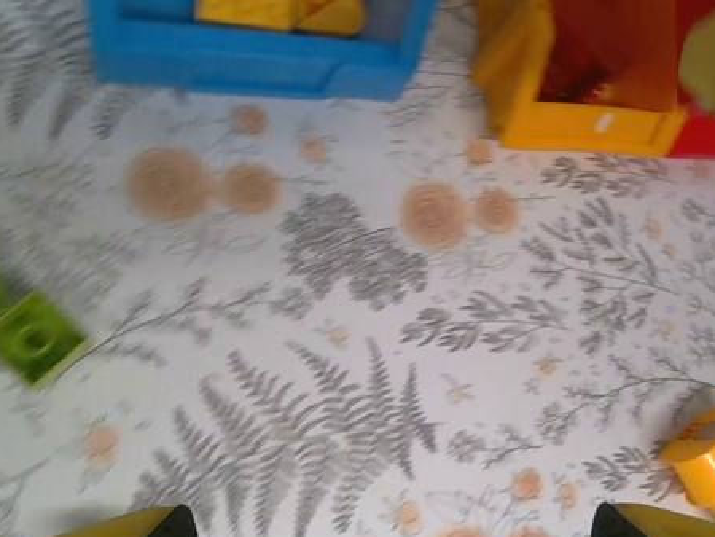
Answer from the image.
depth from camera for the blue bin at column 252, row 66
Give it in centimetres.
~29.9 cm.
depth from camera for the spot at column 53, row 156
Give it in centimetres.
~31.0 cm.
depth from camera for the spot at column 703, row 509
Give it in centimetres.
~36.8 cm.
